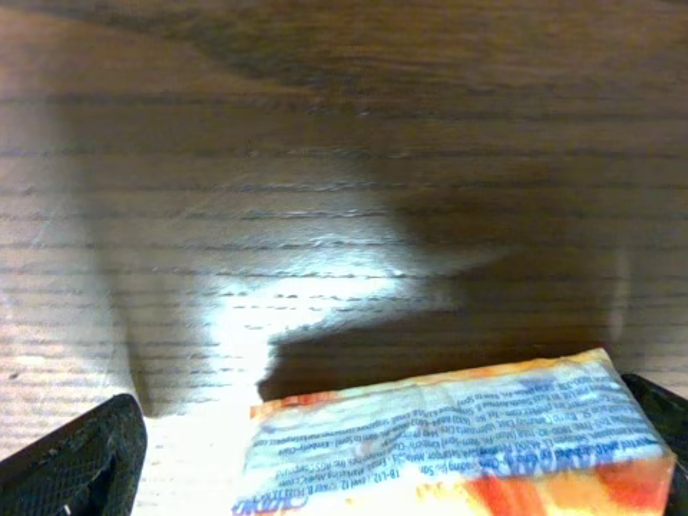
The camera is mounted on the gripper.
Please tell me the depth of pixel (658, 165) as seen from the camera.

3.0 in

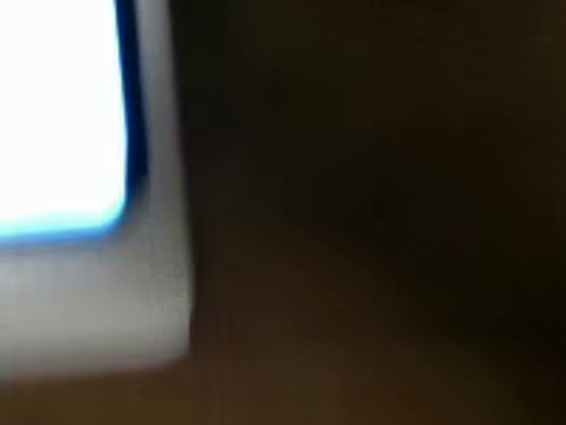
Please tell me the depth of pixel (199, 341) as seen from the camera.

11.3 in

